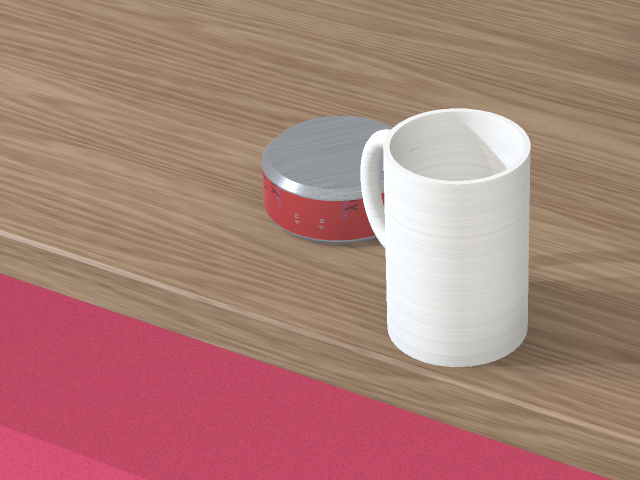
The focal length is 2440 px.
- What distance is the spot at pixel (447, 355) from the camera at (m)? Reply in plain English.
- Somewhere near 1.21 meters.
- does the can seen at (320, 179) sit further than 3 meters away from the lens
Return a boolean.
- false
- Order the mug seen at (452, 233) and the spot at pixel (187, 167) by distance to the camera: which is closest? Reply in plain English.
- That's the mug seen at (452, 233).
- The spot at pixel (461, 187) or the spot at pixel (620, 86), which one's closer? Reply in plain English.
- Closer: the spot at pixel (461, 187)
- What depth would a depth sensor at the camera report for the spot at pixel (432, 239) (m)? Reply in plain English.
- The camera is 1.18 meters from the spot at pixel (432, 239).
